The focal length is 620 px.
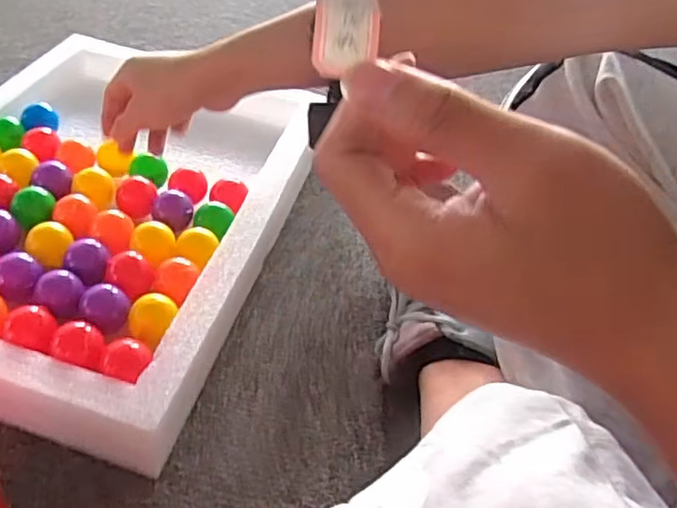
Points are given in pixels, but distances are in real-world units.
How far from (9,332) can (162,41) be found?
579mm

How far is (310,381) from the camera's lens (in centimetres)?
49.6

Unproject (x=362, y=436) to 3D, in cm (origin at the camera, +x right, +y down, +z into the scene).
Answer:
(1.6, 13.5, 47.0)

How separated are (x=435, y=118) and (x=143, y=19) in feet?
2.761

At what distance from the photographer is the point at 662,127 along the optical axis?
1.436 feet

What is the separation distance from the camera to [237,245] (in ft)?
1.632

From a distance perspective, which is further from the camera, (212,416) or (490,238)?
(212,416)

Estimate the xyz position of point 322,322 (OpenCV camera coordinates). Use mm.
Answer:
(-15, 58, 540)

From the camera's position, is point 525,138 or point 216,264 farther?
point 216,264

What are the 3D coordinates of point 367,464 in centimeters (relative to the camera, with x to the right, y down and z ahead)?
(1.9, 15.0, 45.5)

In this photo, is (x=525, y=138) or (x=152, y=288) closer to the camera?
(x=525, y=138)

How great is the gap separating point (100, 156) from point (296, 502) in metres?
0.351

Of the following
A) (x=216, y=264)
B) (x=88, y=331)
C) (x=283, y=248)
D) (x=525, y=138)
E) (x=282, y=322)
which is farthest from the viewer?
(x=283, y=248)

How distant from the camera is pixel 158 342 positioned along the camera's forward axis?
0.428 m

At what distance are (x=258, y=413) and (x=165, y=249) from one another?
0.149 metres

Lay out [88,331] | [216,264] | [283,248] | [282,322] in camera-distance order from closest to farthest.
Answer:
[88,331] → [216,264] → [282,322] → [283,248]

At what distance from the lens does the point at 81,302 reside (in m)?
0.438

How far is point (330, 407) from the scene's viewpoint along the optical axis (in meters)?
0.483

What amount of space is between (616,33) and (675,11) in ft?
0.100

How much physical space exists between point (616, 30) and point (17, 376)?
1.310 feet

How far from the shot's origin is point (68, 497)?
0.399 meters

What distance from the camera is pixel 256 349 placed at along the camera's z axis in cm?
50.8

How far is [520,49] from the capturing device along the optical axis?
350 millimetres
